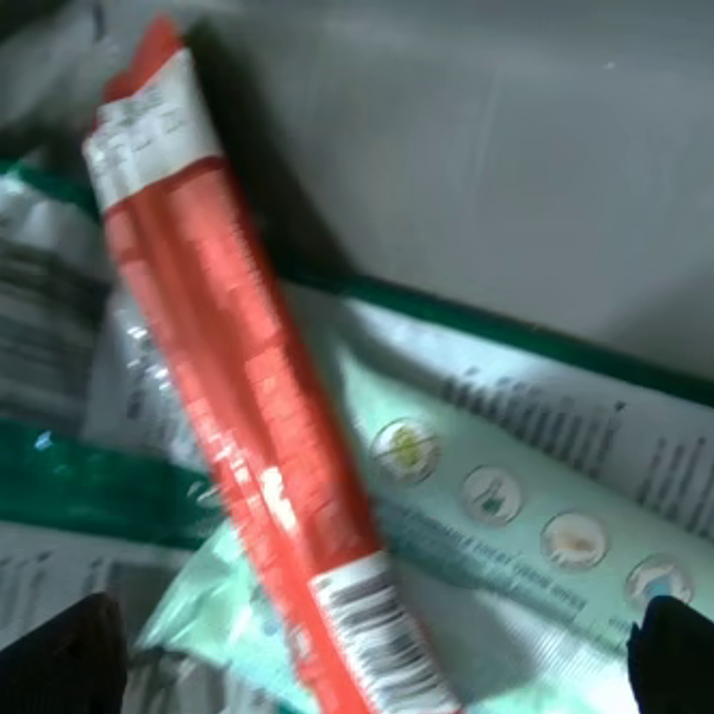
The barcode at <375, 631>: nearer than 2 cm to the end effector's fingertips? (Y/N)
N.
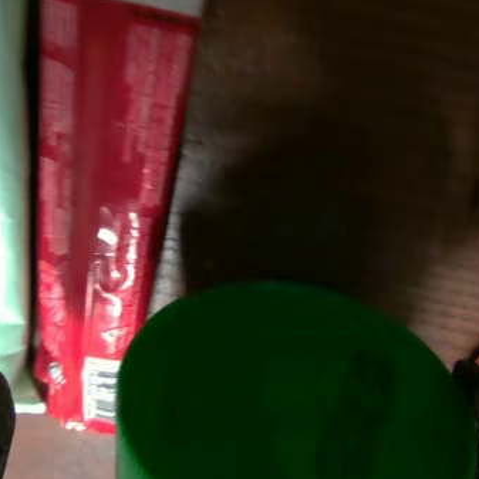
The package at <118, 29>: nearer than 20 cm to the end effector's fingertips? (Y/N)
Y.
